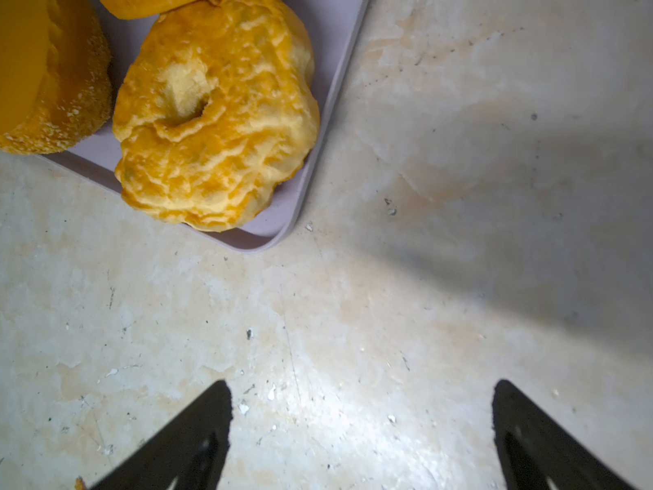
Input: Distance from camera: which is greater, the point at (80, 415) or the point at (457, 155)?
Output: The point at (80, 415).
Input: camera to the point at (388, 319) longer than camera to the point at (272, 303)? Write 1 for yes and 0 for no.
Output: 0
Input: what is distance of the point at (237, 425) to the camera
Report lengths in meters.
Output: About 0.196m.
